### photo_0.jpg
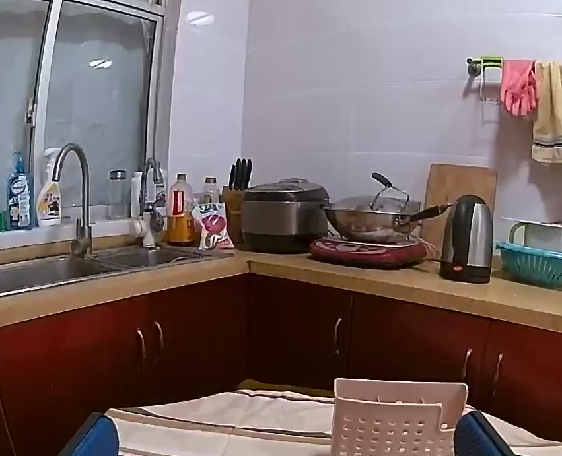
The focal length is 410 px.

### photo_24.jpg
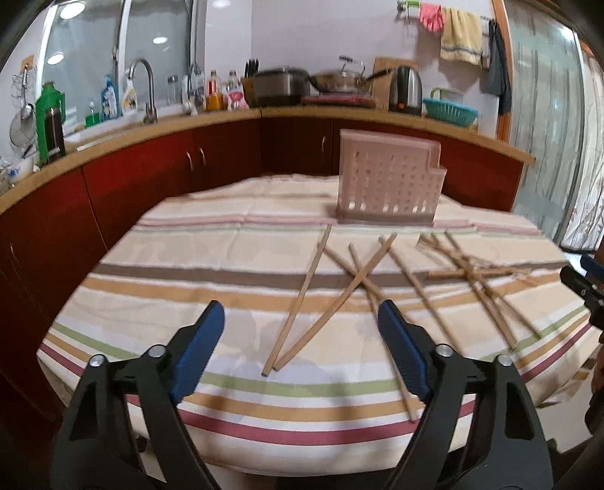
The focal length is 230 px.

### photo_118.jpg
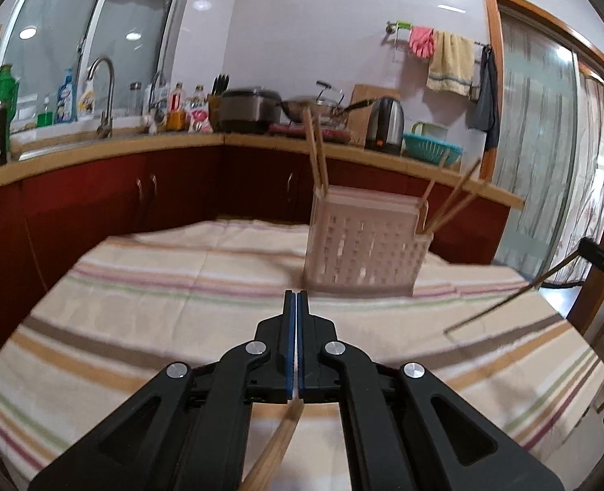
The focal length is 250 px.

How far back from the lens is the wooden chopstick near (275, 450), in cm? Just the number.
15
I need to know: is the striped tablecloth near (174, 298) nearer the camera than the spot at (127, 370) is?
no
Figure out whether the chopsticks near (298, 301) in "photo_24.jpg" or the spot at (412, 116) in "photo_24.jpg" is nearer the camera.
chopsticks near (298, 301) in "photo_24.jpg"
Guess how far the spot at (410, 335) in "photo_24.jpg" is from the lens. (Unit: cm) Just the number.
8
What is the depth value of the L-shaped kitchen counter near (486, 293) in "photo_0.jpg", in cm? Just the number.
89
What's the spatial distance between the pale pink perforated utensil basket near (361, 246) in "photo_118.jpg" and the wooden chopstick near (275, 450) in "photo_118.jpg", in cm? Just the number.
25
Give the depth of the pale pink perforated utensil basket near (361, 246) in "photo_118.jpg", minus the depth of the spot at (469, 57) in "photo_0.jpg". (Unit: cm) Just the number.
-100
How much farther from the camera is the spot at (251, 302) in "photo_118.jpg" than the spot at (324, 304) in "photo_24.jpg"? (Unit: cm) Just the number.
9
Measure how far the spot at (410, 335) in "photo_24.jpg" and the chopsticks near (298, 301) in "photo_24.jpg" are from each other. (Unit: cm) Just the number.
17
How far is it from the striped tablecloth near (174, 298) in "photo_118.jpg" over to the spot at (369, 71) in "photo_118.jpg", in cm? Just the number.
136
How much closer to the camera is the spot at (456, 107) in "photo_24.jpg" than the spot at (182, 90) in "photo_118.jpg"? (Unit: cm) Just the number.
29
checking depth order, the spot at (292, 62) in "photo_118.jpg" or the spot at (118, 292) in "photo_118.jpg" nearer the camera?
spot at (118, 292) in "photo_118.jpg"
